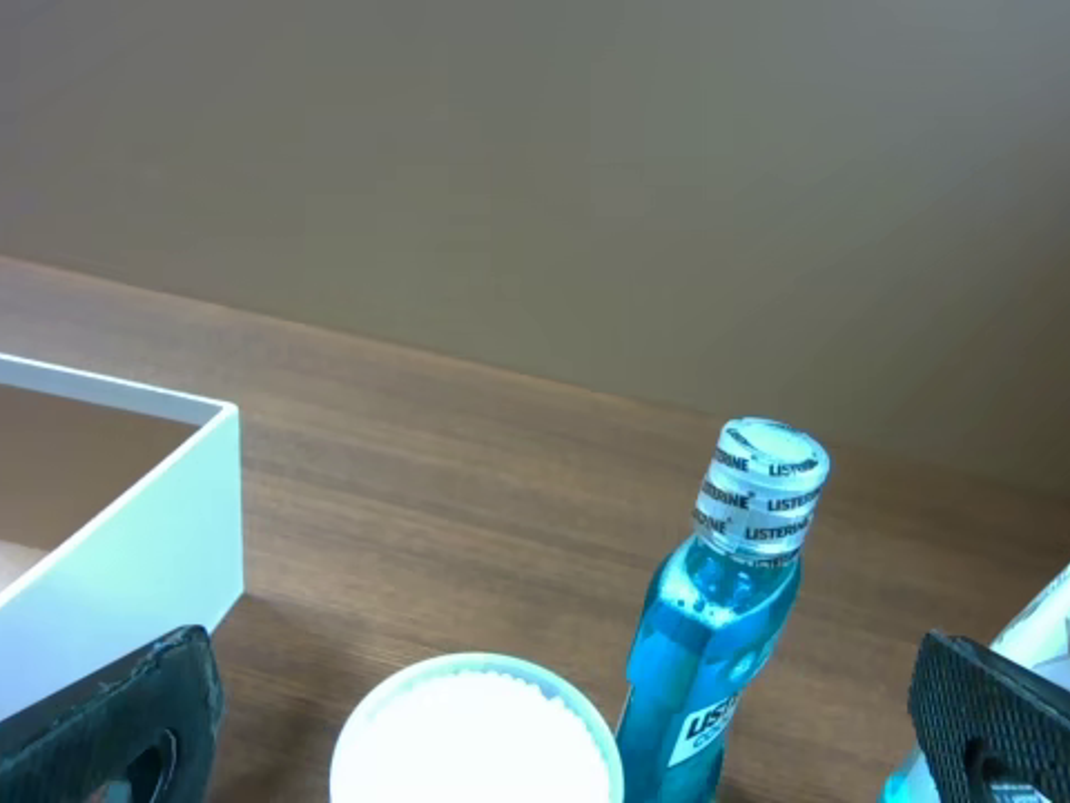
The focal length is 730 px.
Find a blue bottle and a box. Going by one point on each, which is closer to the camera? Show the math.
Blue bottle: pixel (721, 592), depth ≈ 20.0 cm
Box: pixel (43, 498), depth ≈ 32.7 cm
Compare the depths: 20.0 < 32.7
Closer to the camera: blue bottle
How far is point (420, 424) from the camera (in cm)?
52.5
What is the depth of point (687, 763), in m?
0.224
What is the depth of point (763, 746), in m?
0.324
